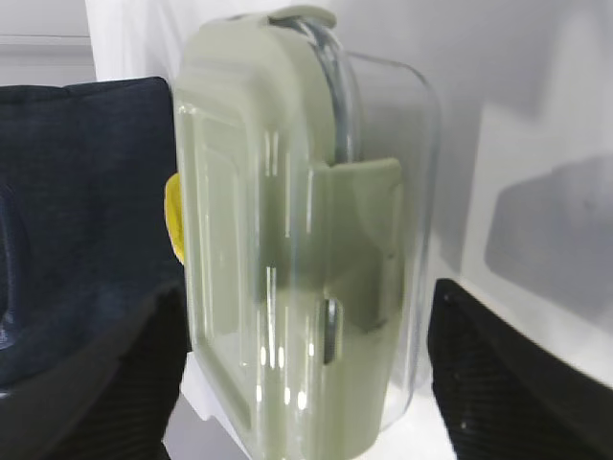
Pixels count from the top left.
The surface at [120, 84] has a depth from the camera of 15.4 inches.
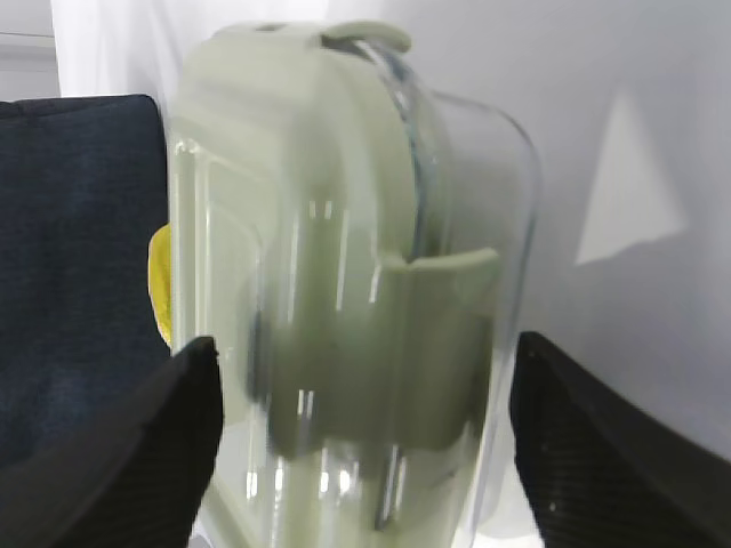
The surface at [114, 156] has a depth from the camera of 13.4 inches.
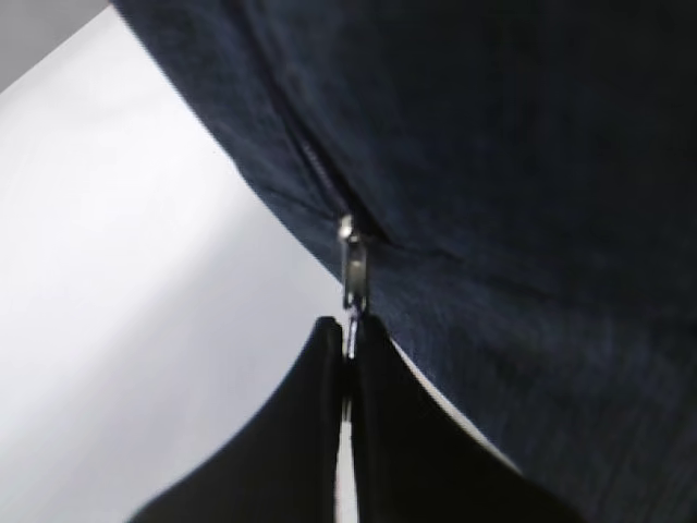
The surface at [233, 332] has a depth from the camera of 9.0 inches.
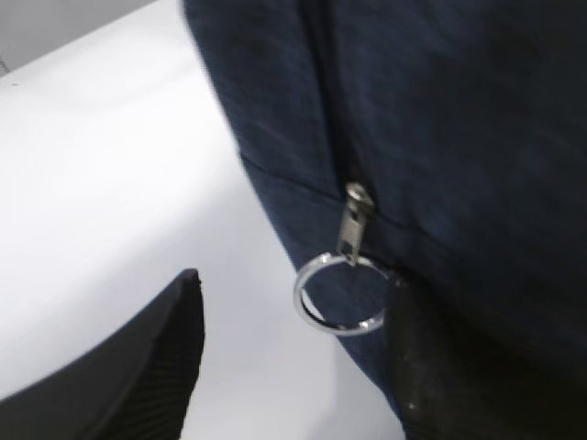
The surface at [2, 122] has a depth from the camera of 18.3 inches.
